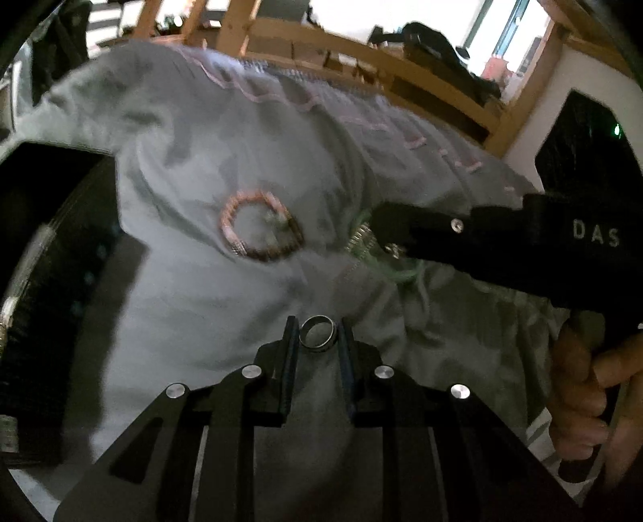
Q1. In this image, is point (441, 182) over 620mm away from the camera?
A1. No.

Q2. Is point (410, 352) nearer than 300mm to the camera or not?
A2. Yes.

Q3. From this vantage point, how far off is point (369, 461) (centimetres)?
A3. 9.8cm.

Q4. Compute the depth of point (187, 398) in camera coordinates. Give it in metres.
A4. 0.064m.

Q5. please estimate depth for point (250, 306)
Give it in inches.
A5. 5.7in.

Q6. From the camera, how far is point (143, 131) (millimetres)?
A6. 169mm.

